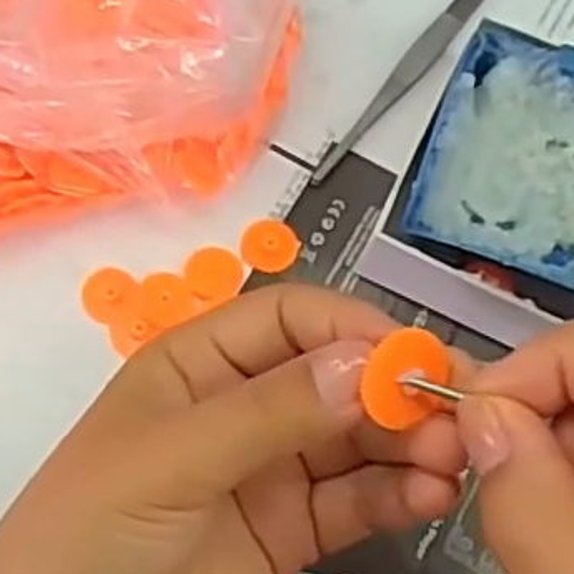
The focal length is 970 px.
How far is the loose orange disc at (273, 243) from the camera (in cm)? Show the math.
Endpoints: (239, 246), (300, 246)
Real size: about 2.4 cm
Size in pixels = 300 - 239 = 61 px
Depth = focal length * real size / size in pixels = 970 * 2.4 / 61 = 38.2 cm
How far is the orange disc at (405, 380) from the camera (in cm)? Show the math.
Endpoints: (403, 327), (403, 432)
Real size: about 2.3 cm
Size in pixels = 432 - 327 = 105 px
Depth = focal length * real size / size in pixels = 970 * 2.3 / 105 = 21.2 cm
